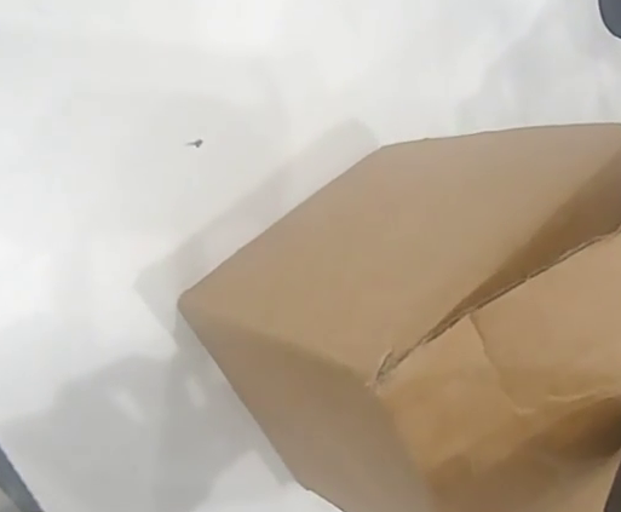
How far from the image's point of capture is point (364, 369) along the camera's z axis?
0.300ft

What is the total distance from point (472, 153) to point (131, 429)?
0.11 metres

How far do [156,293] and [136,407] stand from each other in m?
0.03

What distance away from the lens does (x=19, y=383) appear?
0.13 meters

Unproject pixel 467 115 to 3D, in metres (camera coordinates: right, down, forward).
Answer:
(0.054, -0.047, 0.207)

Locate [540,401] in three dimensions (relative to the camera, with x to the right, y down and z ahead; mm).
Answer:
(43, 26, 102)

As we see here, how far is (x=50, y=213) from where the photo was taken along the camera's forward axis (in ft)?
0.44

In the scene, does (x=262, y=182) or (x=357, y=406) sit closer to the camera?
(x=357, y=406)

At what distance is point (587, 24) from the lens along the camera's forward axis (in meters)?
0.24

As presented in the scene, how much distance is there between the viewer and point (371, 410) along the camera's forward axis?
0.310 feet

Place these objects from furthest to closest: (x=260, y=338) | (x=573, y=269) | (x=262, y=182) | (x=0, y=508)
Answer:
1. (x=262, y=182)
2. (x=260, y=338)
3. (x=573, y=269)
4. (x=0, y=508)

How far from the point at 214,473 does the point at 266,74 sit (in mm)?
109

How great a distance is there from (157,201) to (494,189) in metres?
0.08

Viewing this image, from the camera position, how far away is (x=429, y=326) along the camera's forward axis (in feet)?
0.30

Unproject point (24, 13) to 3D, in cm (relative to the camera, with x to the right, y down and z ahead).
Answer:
(-5.7, -4.7, 13.0)

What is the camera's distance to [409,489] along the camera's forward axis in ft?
0.33

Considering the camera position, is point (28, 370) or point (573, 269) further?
point (28, 370)

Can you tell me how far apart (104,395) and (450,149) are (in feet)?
0.34

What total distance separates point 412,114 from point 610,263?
106 millimetres

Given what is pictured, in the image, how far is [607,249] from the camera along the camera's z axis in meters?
0.10

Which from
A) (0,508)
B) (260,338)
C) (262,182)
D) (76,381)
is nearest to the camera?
(0,508)

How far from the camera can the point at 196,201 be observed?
15.3cm

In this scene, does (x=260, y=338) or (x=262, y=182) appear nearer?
(x=260, y=338)
